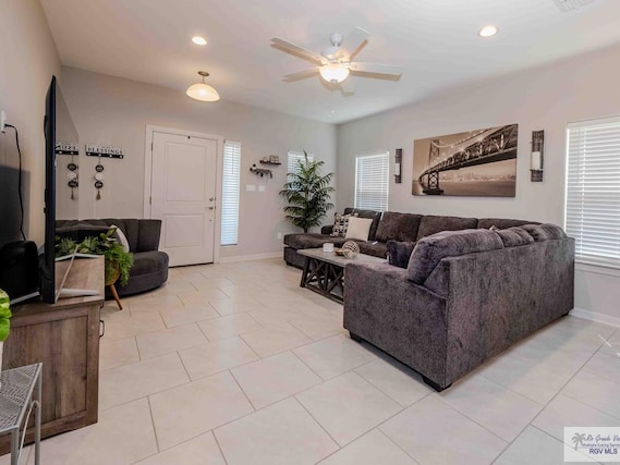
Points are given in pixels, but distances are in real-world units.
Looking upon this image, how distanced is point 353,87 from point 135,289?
3.79 m

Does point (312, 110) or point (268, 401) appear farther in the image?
point (312, 110)

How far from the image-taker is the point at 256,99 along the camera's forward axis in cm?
500

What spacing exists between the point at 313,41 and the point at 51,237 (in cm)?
284

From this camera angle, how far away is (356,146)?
20.1ft

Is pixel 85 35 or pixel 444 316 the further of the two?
pixel 85 35

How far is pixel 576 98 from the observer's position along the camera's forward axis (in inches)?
135

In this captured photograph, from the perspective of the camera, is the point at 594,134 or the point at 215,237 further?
the point at 215,237

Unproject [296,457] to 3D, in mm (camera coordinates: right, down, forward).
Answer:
(-62, 1016, 1411)

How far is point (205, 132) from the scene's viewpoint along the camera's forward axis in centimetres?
495

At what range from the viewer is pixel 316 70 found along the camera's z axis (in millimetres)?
2988

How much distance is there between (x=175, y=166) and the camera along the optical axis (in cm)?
474

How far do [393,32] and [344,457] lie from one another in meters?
3.28

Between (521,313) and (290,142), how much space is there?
4.60m

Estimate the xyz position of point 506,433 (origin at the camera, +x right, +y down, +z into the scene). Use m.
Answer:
(0.99, 1.02, 1.63)

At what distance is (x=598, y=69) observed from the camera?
10.8ft

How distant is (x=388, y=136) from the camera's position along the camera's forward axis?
17.9 ft

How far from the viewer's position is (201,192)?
197 inches

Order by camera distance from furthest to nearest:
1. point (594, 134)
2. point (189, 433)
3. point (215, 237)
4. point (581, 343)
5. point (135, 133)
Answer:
point (215, 237)
point (135, 133)
point (594, 134)
point (581, 343)
point (189, 433)

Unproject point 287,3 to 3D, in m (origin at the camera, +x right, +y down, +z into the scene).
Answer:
(-0.19, -1.85, 2.52)

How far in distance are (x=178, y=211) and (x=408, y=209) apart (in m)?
3.68

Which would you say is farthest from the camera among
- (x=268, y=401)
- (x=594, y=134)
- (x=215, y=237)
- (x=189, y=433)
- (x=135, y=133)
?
(x=215, y=237)

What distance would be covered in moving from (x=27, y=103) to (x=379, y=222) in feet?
14.8
